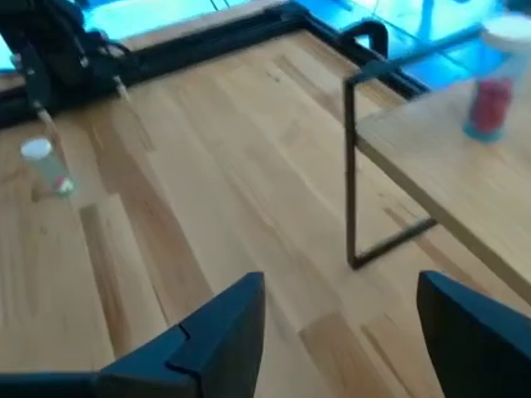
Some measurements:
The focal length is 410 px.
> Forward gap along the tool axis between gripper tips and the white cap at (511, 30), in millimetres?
Looks like 120 mm.
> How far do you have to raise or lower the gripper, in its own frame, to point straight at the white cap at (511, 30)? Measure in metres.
Move 0.072 m up.
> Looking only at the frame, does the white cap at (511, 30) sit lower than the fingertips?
No.
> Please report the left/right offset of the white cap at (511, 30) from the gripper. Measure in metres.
Best guess: 0.087 m right.
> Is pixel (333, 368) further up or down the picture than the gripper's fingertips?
Pixel (333, 368) is further down in the picture.
